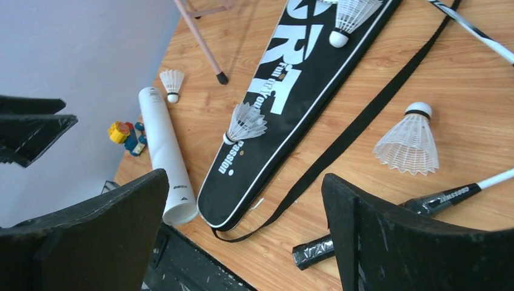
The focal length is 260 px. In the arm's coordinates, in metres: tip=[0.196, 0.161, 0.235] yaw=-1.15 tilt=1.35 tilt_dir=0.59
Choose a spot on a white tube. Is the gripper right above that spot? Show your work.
White tube: pixel (180, 210)
Going straight down, the gripper lands at: (364, 218)
Offset right in the image ≈ -0.307 m
Offset up in the image ≈ 0.037 m
Image right, in the arm's axes = (cos(yaw), sin(yaw)) = (cos(-1.15), sin(-1.15)) = (0.408, -0.913)
Image up, in the arm's axes = (-sin(yaw), cos(yaw)) = (0.913, 0.408)
Move = offset right × image right + offset up × image up = -0.307 × (0.408, -0.913) + 0.037 × (0.913, 0.408) = (-0.091, 0.295) m
New position = tip + move = (0.196, 0.161) + (-0.091, 0.295) = (0.105, 0.456) m
Length of the move = √((-0.091)² + 0.295²) = 0.309 m
Lined up (within 0.02 m)? 0.309 ≥ 0.02, so no
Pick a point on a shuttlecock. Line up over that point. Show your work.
Shuttlecock: pixel (405, 151)
Going straight down, the gripper lands at: (364, 218)
Offset right in the image ≈ 0.066 m
Offset up in the image ≈ 0.056 m
Image right, in the arm's axes = (cos(yaw), sin(yaw)) = (cos(-1.15), sin(-1.15)) = (0.408, -0.913)
Image up, in the arm's axes = (-sin(yaw), cos(yaw)) = (0.913, 0.408)
Move = offset right × image right + offset up × image up = 0.066 × (0.408, -0.913) + 0.056 × (0.913, 0.408) = (0.078, -0.037) m
New position = tip + move = (0.196, 0.161) + (0.078, -0.037) = (0.274, 0.124) m
Length of the move = √(0.078² + (-0.037)²) = 0.086 m
Lined up already (within 0.02 m)? 0.086 ≥ 0.02, so no
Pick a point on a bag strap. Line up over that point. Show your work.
Bag strap: pixel (357, 127)
Going straight down, the gripper lands at: (364, 218)
Offset right in the image ≈ 0.013 m (as if seen from straight overhead; perspective puts the point's pixel left of the landing spot)
Offset up in the image ≈ 0.118 m
Image right, in the arm's axes = (cos(yaw), sin(yaw)) = (cos(-1.15), sin(-1.15)) = (0.408, -0.913)
Image up, in the arm's axes = (-sin(yaw), cos(yaw)) = (0.913, 0.408)
Move = offset right × image right + offset up × image up = 0.013 × (0.408, -0.913) + 0.118 × (0.913, 0.408) = (0.113, 0.036) m
New position = tip + move = (0.196, 0.161) + (0.113, 0.036) = (0.309, 0.197) m
Length of the move = √(0.113² + 0.036²) = 0.119 m
Lined up already (within 0.02 m)? 0.119 ≥ 0.02, so no
